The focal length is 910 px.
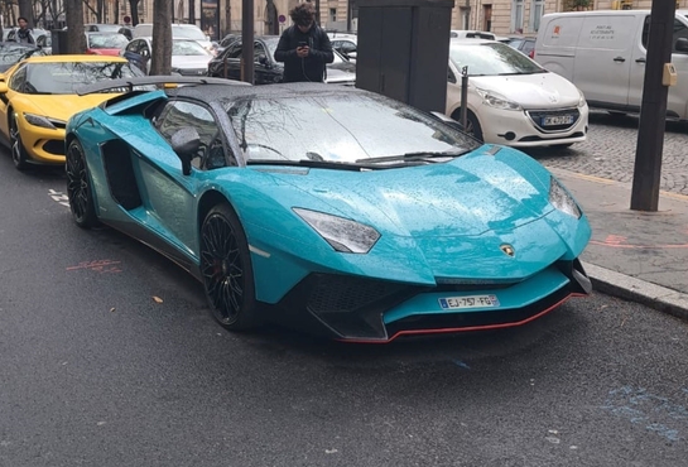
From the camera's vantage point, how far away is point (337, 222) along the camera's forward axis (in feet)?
14.4

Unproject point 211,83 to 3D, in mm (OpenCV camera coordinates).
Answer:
(-1019, -1150, 6959)

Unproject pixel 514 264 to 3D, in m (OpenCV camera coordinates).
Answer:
(0.83, 0.15, 4.39)

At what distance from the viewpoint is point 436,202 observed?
4.69 metres

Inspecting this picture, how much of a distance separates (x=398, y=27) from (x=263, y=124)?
495 centimetres

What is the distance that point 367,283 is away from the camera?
4.25m

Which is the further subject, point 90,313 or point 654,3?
point 654,3

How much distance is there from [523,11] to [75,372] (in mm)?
47039

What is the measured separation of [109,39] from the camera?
26.7 m

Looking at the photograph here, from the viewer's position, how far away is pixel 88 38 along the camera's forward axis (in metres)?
26.6

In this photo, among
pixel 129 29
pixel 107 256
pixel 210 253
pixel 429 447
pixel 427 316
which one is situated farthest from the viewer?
pixel 129 29

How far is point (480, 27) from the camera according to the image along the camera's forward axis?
5159 centimetres

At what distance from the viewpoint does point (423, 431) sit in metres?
3.77

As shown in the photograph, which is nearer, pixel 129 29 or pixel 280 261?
pixel 280 261

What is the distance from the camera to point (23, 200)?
29.3 ft

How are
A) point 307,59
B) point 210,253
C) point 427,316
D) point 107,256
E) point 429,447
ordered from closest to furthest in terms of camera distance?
point 429,447 → point 427,316 → point 210,253 → point 107,256 → point 307,59

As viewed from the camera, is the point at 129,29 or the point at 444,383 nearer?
the point at 444,383

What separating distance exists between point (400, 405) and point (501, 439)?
510 millimetres

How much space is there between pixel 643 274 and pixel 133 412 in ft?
11.3

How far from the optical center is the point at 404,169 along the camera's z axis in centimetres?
511

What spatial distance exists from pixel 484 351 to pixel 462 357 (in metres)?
0.14

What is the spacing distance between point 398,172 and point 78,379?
6.59 feet

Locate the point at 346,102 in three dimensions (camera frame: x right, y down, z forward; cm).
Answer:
(2, -86, 594)
